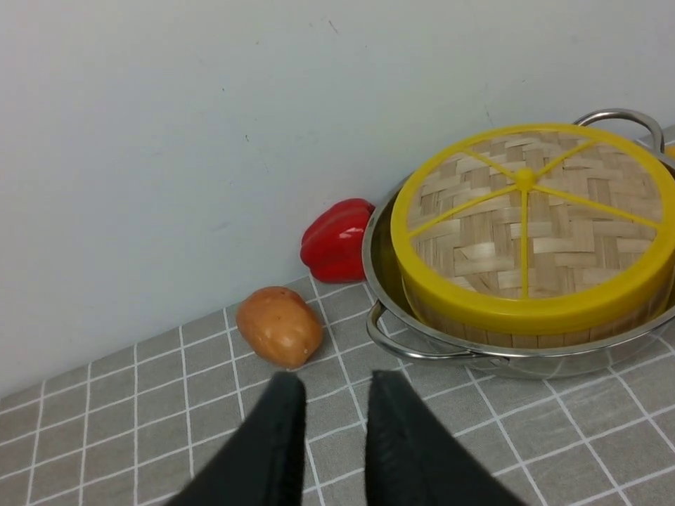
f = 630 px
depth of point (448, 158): 22.0 in
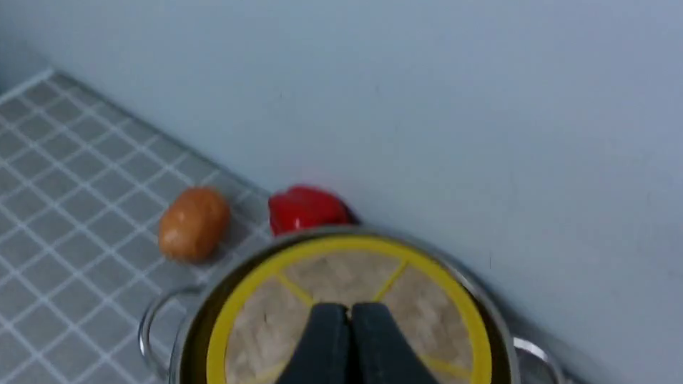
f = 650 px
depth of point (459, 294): 19.2 in
